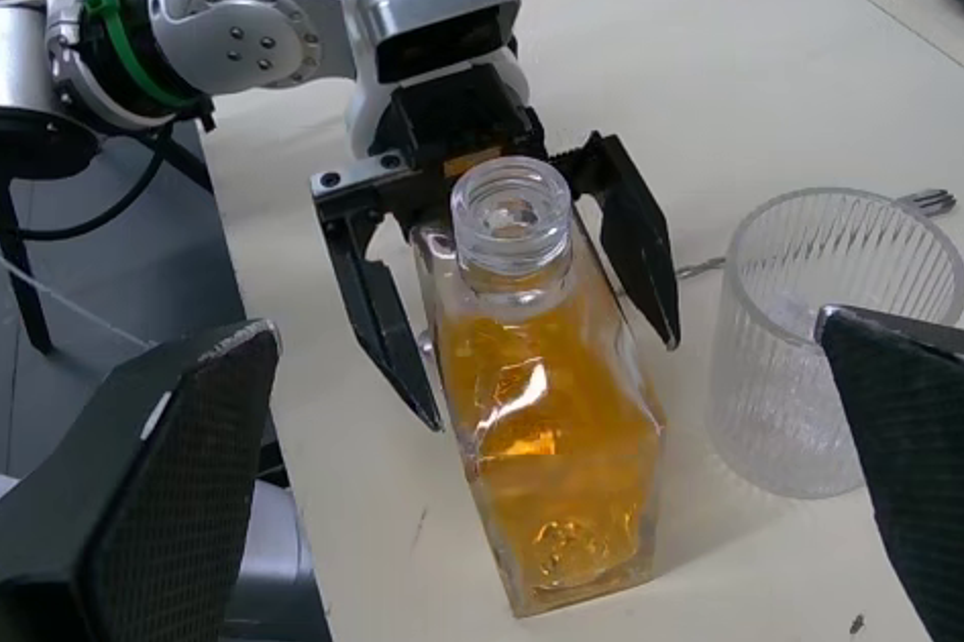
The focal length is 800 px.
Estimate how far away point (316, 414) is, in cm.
33.5
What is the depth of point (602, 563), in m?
0.253
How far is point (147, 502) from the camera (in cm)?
6.5
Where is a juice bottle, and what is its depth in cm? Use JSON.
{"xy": [553, 412], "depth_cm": 20.1}
